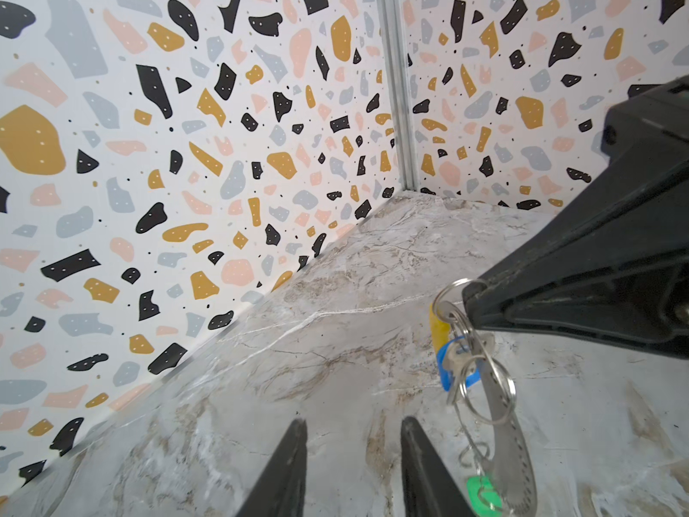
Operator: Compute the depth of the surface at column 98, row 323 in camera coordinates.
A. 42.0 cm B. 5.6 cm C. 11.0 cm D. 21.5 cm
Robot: A
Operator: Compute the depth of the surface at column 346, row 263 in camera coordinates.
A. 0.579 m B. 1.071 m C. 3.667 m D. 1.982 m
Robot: A
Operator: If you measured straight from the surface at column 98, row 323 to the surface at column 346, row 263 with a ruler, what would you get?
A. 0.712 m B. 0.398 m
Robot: B
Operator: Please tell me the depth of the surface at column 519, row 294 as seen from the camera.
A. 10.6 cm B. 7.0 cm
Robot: A
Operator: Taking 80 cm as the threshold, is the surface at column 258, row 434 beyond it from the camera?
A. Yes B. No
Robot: B
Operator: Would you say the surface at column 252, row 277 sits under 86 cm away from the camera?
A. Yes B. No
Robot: A
